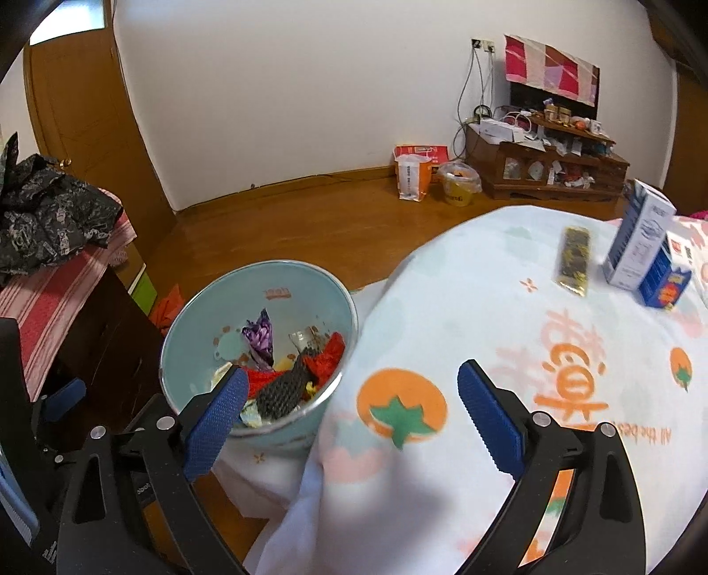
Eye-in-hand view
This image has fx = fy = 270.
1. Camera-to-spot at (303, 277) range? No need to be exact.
The camera is 0.3 meters from the spot at (303, 277).
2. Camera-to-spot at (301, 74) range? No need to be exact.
The camera is 1.3 meters from the spot at (301, 74).
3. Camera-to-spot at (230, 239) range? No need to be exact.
The camera is 1.6 meters from the spot at (230, 239).
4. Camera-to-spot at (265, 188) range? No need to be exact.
The camera is 1.9 meters from the spot at (265, 188).
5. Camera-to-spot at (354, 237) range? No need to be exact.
The camera is 1.4 meters from the spot at (354, 237).
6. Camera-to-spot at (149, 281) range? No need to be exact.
The camera is 1.2 meters from the spot at (149, 281).
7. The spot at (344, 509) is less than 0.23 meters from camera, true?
Yes.
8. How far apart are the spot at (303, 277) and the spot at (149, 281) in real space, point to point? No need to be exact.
I get 1.4 meters.
